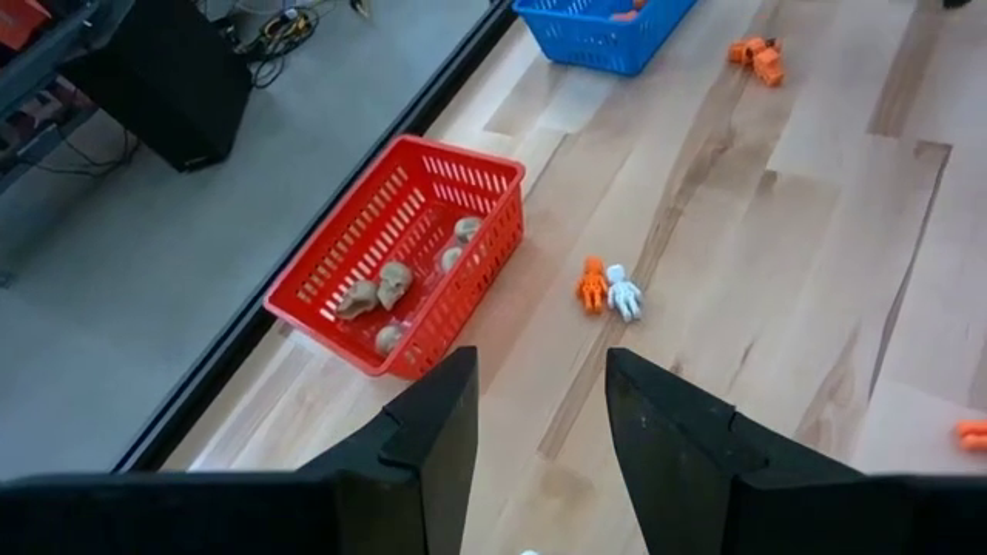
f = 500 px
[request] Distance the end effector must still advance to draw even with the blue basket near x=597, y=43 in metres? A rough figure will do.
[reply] About 0.33 m
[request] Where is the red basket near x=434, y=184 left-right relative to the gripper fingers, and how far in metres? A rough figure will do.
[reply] 0.06 m to the left
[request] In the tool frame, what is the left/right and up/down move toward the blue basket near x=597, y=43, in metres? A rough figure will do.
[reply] 0.07 m to the right / 0.10 m up
